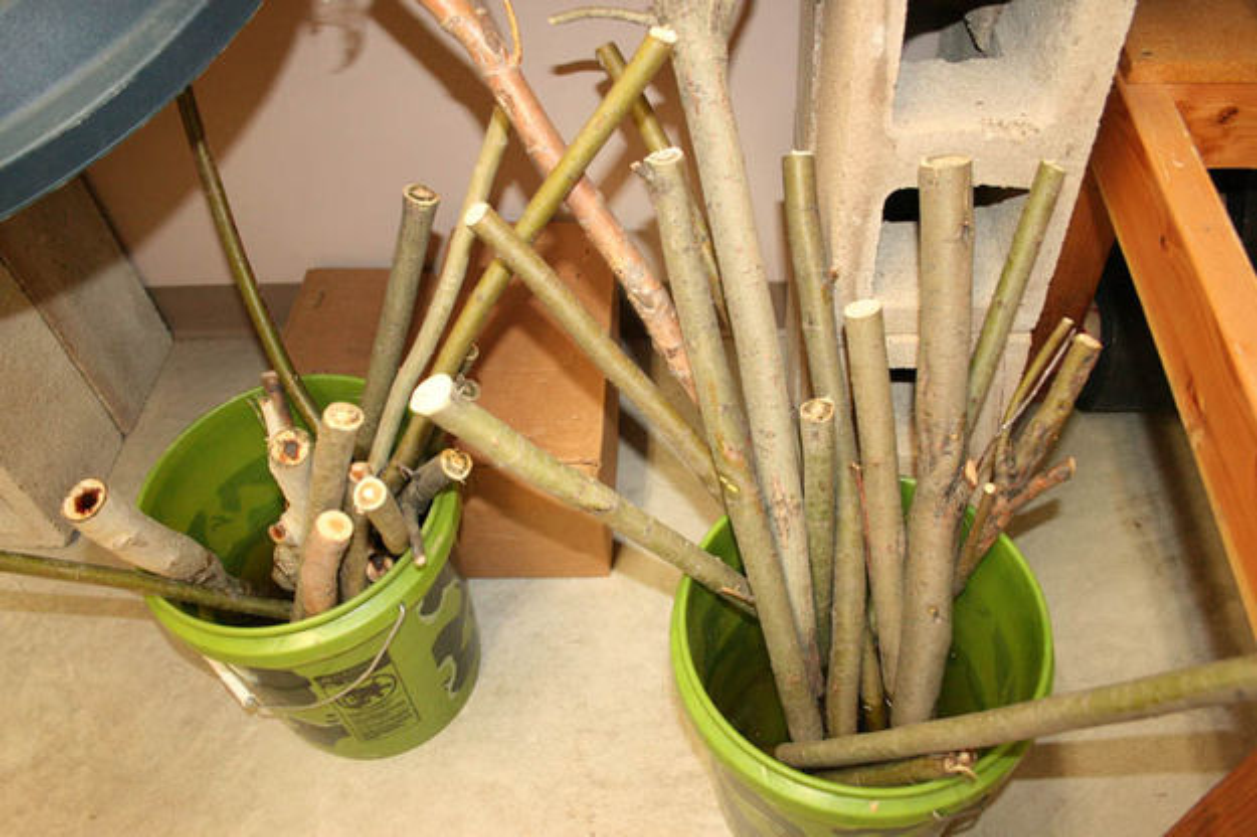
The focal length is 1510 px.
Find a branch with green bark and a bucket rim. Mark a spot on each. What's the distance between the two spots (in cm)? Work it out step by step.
Branch with green bark: pixel (731, 439), depth: about 124.4 cm
Bucket rim: pixel (831, 791), depth: about 118.9 cm
Gap in the image plane: about 28.7 cm
Depth gap = 124.4 - 118.9 = 5.5 cm
Straight-line distance = sqrt(gap in the image plane^2 + depth gap^2) = sqrt(28.7^2 + 5.5^2) = 29.2 cm
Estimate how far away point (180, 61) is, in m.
1.053
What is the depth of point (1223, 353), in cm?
119.1
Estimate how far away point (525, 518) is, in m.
1.644
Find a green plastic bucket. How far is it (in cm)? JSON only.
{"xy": [344, 646], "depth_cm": 134.3}
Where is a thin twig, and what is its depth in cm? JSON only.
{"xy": [240, 260], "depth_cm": 142.3}
